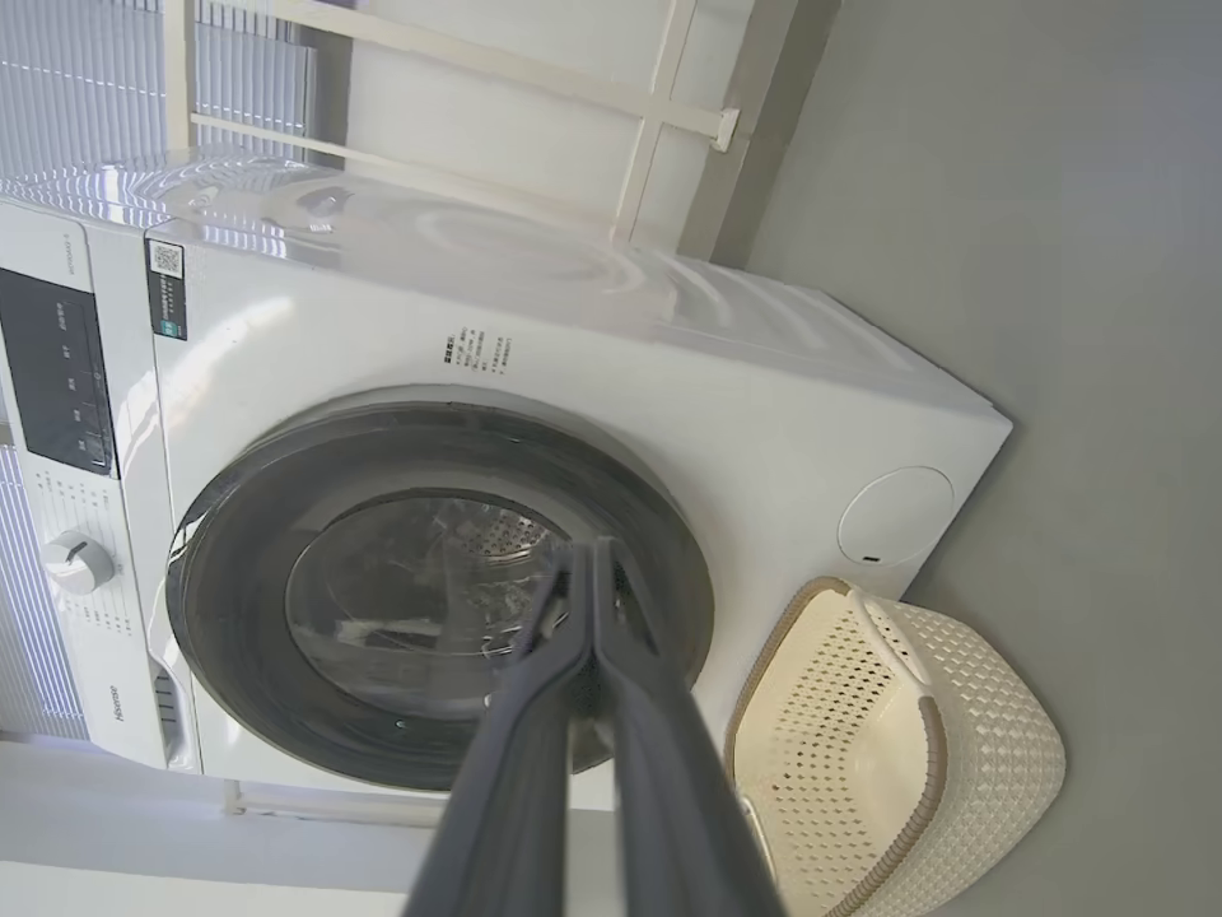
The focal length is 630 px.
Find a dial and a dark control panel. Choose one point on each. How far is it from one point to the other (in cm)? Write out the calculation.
Dial: at (77, 559), depth ≈ 51.7 cm
Dark control panel: at (52, 369), depth ≈ 44.7 cm
Offset across the image ≈ 15.4 cm
Depth offset = 51.7 − 44.7 = 7.0 cm
Straight-line distance = √(offset across the image² + depth offset²) = √(15.4² + 7.0²) = 16.9 cm
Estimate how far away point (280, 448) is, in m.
0.424
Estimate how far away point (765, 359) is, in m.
0.476
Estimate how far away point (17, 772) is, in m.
1.734
